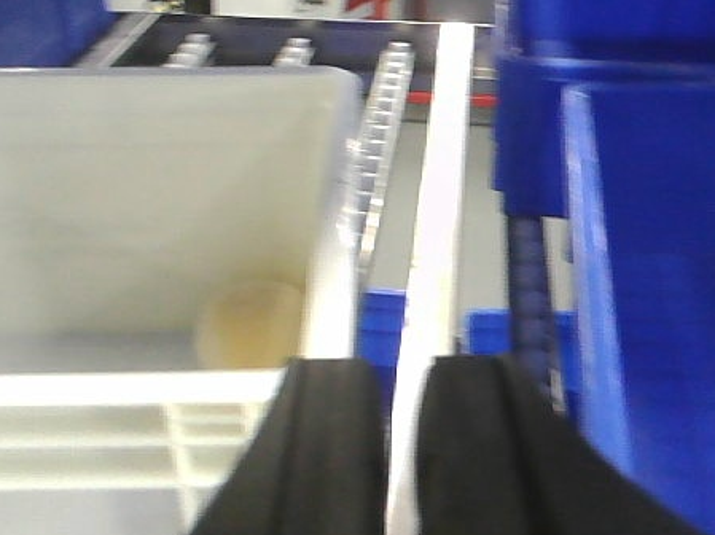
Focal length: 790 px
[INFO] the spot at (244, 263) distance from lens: 22.7 in
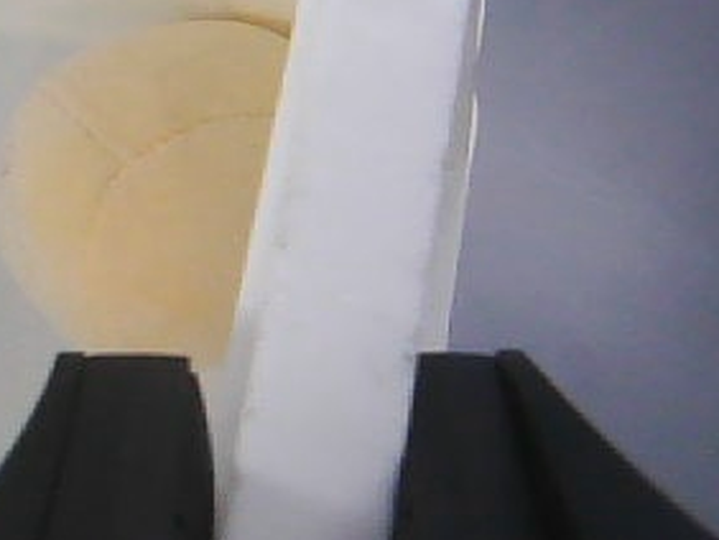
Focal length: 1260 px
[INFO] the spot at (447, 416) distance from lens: 4.2 in
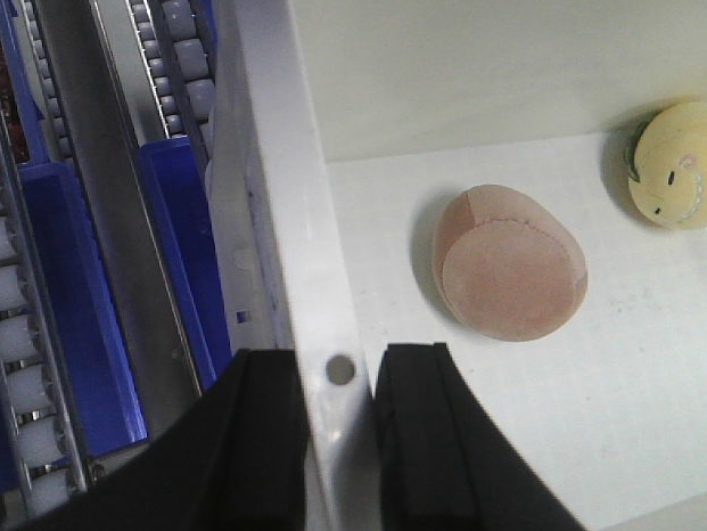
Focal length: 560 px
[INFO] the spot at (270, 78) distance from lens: 4.5 in
